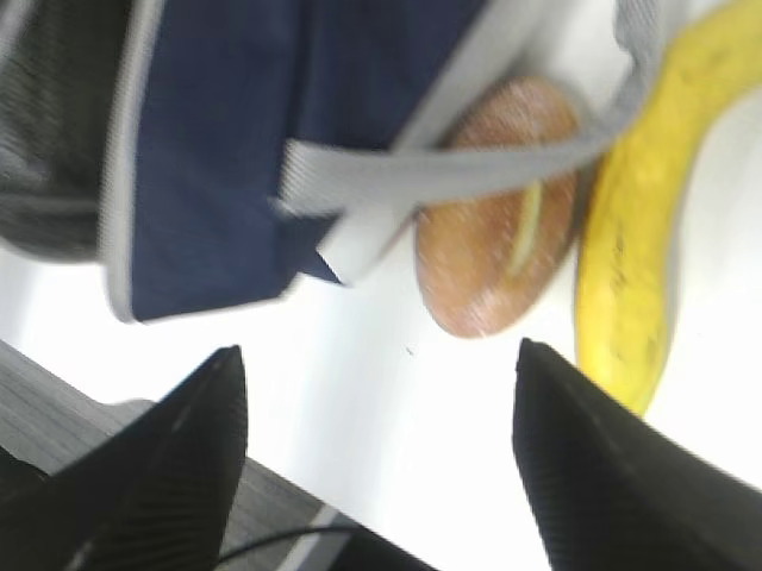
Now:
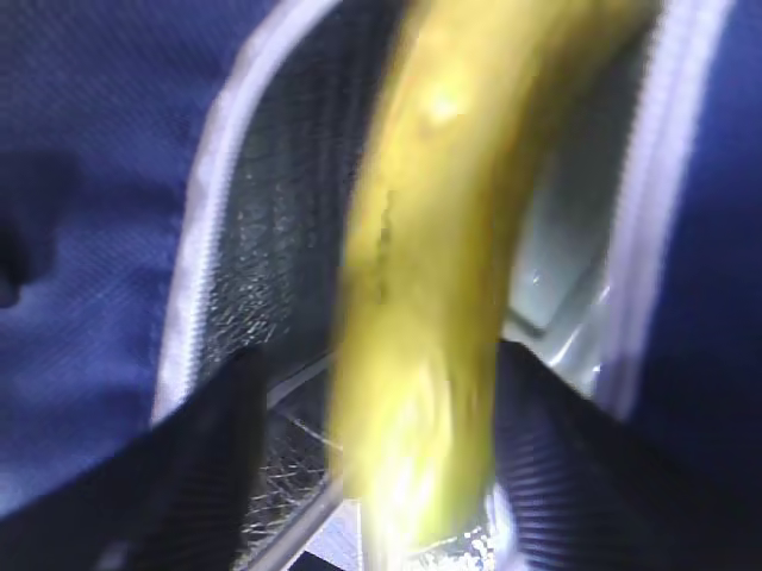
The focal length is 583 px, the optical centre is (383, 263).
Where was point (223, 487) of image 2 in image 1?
on the gripper
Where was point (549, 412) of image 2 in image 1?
on the gripper
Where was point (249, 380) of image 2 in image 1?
on the gripper
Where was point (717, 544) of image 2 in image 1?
on the gripper
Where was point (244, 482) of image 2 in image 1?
on the gripper
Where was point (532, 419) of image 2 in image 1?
on the gripper
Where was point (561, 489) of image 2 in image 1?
on the gripper
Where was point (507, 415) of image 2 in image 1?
on the gripper
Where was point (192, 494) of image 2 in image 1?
on the gripper
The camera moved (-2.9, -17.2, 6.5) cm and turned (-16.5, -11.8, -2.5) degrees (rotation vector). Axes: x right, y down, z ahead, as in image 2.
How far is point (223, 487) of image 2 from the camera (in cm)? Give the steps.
Same point in image 1: it moves with the camera, so can't triangulate
Estimated depth ≈ 9.5 cm
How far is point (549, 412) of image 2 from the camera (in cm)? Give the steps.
Same point in image 1: it moves with the camera, so can't triangulate
Estimated depth ≈ 9.1 cm
